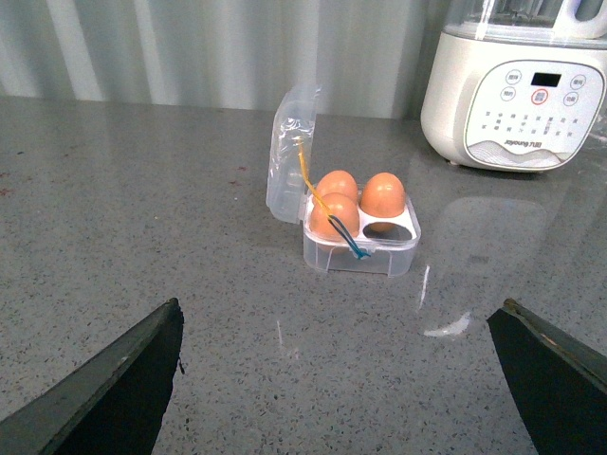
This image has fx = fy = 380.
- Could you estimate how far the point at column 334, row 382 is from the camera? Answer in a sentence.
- I'd estimate 9.2 inches.
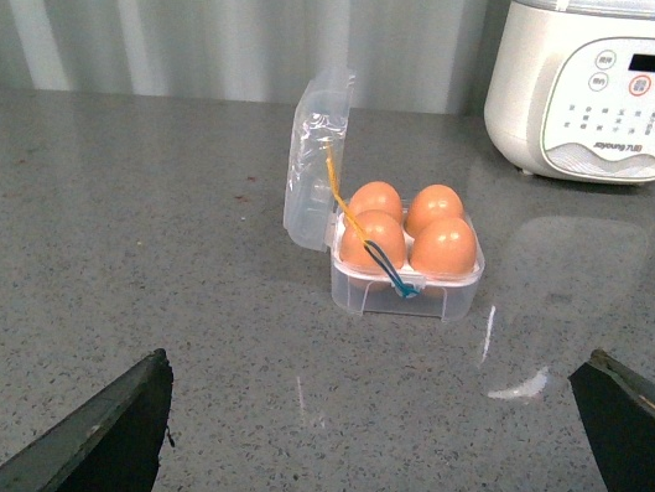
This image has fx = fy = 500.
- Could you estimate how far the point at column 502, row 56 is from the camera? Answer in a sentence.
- I'd estimate 22.1 inches.
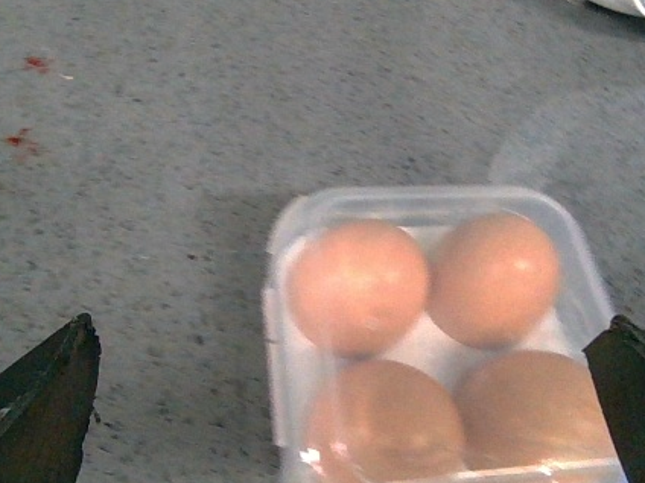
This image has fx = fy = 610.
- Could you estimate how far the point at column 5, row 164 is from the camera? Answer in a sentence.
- I'd estimate 9.2 inches.
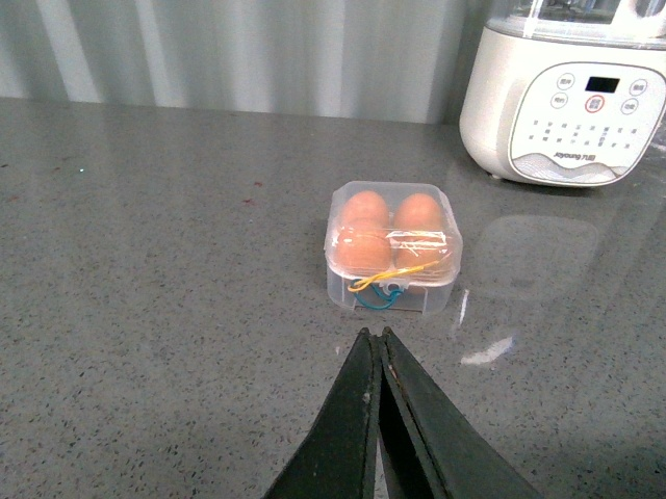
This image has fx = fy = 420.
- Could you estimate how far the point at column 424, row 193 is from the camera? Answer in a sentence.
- I'd estimate 13.5 inches.
